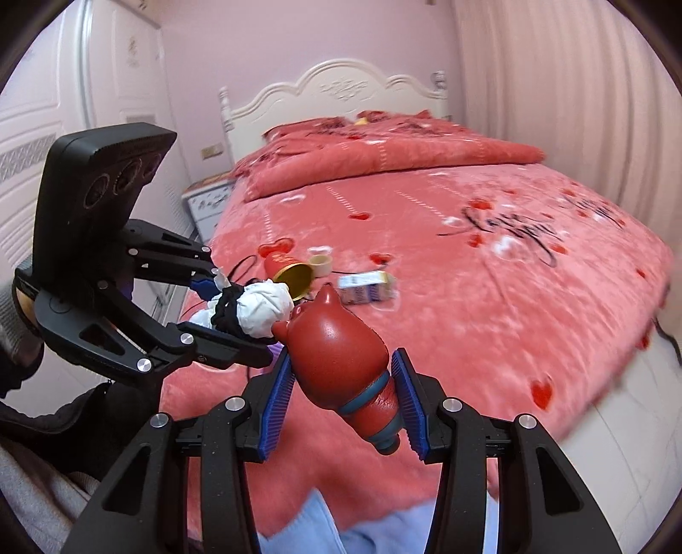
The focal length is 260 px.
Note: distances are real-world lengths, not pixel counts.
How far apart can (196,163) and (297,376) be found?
220.0 cm

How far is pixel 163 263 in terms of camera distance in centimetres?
14.4

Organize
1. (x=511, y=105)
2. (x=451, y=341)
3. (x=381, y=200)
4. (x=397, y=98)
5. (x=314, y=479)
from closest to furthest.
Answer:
(x=314, y=479), (x=451, y=341), (x=381, y=200), (x=511, y=105), (x=397, y=98)

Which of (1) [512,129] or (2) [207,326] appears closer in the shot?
(2) [207,326]

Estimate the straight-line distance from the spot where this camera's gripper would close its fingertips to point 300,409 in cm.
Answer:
17.0

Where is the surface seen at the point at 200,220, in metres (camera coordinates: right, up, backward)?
(-0.993, 0.489, -1.638)

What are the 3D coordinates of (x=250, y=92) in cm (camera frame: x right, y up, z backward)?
(-66.4, 145.7, -146.5)

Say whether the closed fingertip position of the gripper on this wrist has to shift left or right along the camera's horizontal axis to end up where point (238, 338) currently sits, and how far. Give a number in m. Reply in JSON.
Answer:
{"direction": "left", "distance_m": 0.054}

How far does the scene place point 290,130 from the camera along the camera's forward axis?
162.7 centimetres

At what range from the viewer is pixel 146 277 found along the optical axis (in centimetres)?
14.2

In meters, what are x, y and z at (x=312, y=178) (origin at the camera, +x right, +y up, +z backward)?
(-0.101, 0.404, -0.906)

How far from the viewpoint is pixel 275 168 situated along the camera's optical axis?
87.5 cm

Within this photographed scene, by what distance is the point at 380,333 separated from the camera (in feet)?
1.12

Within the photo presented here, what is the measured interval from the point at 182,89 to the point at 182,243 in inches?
83.89

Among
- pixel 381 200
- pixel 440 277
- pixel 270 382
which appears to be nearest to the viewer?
pixel 270 382

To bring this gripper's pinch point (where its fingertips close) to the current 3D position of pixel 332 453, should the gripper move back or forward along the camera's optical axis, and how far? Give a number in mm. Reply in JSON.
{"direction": "forward", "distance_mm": 96}

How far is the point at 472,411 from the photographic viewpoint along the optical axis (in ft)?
0.23

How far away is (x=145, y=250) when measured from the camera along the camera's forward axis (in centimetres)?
13.8

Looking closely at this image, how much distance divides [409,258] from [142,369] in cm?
45.5

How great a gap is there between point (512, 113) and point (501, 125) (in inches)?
6.73

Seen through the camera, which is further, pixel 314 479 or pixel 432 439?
pixel 314 479

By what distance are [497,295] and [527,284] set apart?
0.08 m

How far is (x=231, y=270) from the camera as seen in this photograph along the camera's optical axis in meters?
0.52

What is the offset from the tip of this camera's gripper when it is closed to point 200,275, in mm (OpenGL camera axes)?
(-95, 46, -31)

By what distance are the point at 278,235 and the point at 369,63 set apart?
1914mm

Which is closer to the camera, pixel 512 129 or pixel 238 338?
pixel 238 338

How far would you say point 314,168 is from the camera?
884 mm
